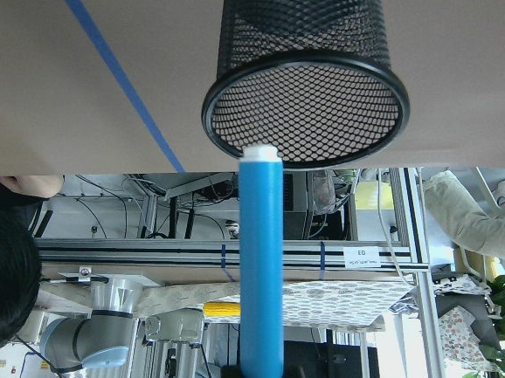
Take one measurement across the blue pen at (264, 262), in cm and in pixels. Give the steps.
Physical size: about 1.3 cm
Edges: (239, 262), (282, 262)
Apparent size = 282 - 239 = 43 px
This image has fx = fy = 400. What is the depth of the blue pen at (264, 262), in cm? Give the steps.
Distance = focal length * physical size / apparent size = 400 * 1.3 / 43 = 12.1 cm
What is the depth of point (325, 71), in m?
0.200
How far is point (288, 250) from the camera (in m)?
1.001
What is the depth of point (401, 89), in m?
0.148
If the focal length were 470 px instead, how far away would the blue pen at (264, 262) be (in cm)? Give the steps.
Distance = focal length * physical size / apparent size = 470 * 1.3 / 43 = 14.2 cm
